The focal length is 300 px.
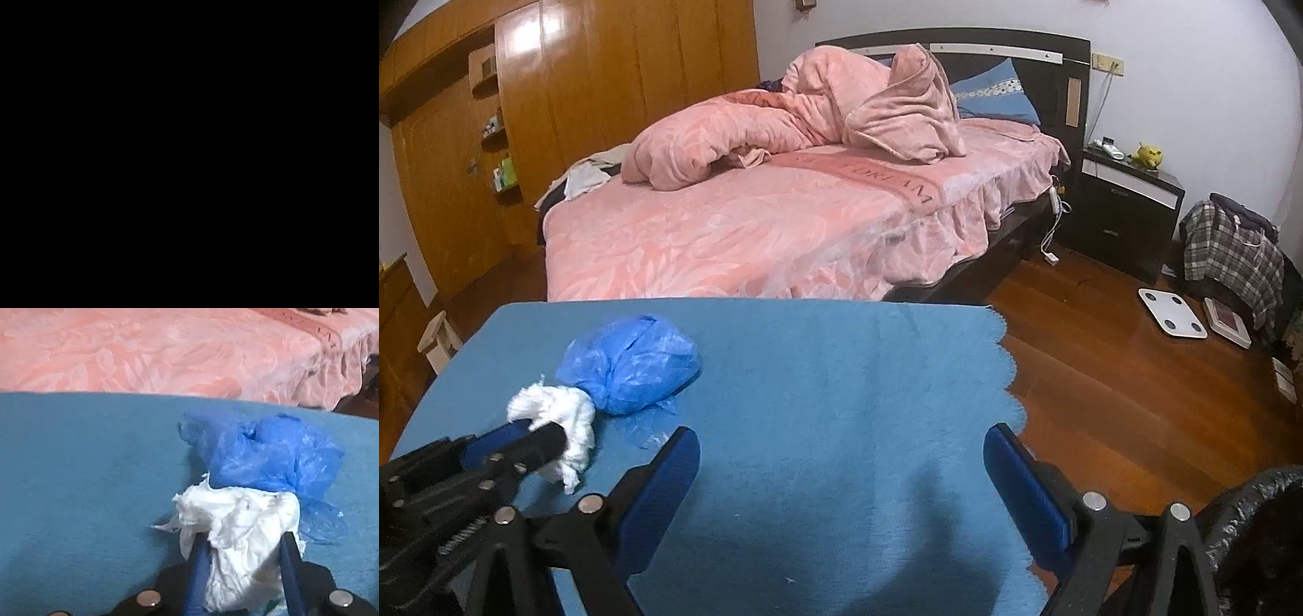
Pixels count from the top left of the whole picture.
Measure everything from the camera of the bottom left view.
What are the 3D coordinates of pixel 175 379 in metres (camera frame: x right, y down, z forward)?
(-0.020, -0.110, 0.399)

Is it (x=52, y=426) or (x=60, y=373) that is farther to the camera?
(x=60, y=373)

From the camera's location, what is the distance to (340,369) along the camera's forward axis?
2.456 ft

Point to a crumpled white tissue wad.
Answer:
[243,540]

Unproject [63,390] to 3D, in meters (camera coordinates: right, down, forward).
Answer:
(-0.162, -0.089, 0.353)

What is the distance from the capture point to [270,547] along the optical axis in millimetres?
113

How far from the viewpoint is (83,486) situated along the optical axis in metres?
0.183

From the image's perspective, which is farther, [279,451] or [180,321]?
[180,321]

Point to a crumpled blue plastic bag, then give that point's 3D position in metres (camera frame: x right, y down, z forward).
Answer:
(277, 456), at (0.046, -0.003, 0.154)

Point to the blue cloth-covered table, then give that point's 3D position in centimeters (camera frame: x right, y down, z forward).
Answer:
[20, 491], at (-11.3, 1.8, 17.9)

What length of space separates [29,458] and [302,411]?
8.82 inches

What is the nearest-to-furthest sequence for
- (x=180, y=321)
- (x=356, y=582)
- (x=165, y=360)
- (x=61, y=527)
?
(x=356, y=582) → (x=61, y=527) → (x=165, y=360) → (x=180, y=321)

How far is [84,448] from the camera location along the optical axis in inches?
8.19

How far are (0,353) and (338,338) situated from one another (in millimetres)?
776

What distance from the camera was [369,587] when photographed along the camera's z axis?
0.429 ft

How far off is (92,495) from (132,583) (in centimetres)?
6.3

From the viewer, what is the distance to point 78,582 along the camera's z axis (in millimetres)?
136

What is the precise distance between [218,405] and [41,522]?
0.164 meters

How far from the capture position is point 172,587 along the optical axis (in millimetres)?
84

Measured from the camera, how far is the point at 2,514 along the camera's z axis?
0.165 meters
